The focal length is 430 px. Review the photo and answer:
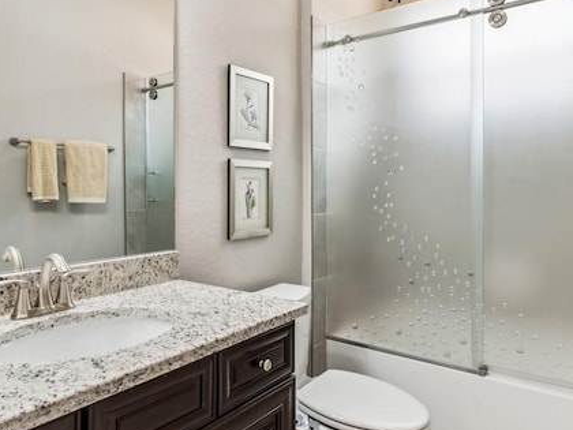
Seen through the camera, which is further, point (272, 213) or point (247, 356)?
point (272, 213)

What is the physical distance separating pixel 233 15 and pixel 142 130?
658 millimetres

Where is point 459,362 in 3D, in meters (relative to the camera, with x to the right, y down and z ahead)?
(0.76, 0.64, 1.92)

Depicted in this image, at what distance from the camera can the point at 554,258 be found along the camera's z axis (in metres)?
1.76

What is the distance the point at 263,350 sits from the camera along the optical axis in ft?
3.42

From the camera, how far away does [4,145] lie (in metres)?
1.06

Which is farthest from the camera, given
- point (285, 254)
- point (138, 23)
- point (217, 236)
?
point (285, 254)

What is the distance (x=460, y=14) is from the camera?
186 cm

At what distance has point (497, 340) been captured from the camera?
187 centimetres

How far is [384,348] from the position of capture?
2.11 metres

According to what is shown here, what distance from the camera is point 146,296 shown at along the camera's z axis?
48.3 inches

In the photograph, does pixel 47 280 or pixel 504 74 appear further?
pixel 504 74

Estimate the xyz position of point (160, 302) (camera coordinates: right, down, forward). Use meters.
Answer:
(-0.34, 0.24, 1.17)

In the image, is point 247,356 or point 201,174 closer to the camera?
point 247,356

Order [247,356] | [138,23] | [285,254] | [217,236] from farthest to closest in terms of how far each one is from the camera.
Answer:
[285,254] > [217,236] > [138,23] > [247,356]

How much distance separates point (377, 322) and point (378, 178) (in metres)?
0.71

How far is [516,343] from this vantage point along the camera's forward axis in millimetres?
1832

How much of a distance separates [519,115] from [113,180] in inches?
63.9

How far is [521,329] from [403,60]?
1296mm

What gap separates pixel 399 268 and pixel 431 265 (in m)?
0.15

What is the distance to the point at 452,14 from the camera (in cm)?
188

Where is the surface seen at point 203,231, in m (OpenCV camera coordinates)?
(-0.31, 0.06, 1.59)

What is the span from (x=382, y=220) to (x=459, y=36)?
35.5 inches
